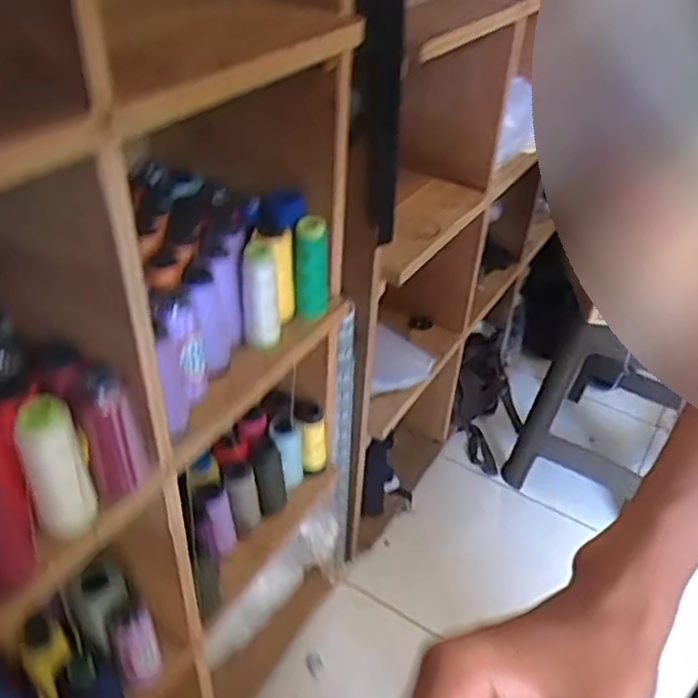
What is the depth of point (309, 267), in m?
0.771
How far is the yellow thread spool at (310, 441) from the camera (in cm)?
98.4
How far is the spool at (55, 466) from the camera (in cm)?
52.3
